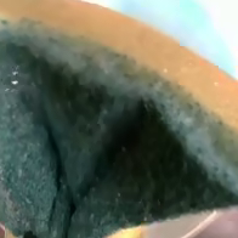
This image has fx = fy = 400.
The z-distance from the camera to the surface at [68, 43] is 3 in.
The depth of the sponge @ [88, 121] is 3 in.
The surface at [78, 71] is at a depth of 3 in.
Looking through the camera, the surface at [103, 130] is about 3 in away.
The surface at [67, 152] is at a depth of 3 in.
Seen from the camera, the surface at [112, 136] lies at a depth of 3 in.
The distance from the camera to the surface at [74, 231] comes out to 3 in.
